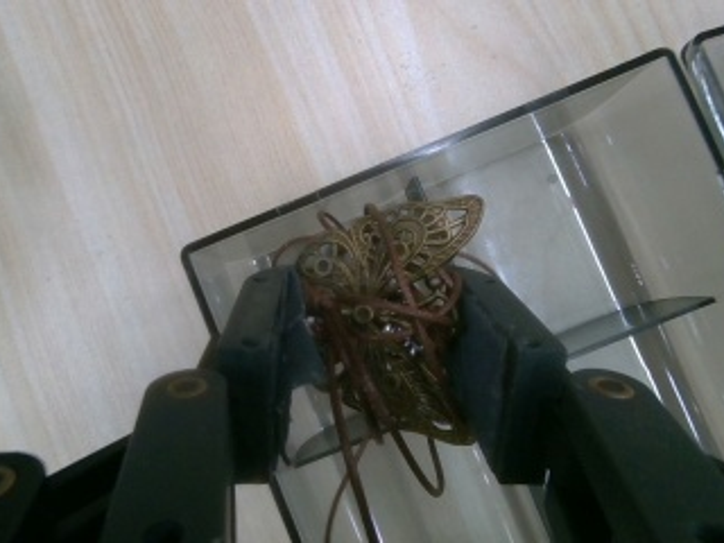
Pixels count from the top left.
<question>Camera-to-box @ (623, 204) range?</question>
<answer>16.0 cm</answer>
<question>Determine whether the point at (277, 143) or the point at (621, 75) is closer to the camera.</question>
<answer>the point at (621, 75)</answer>
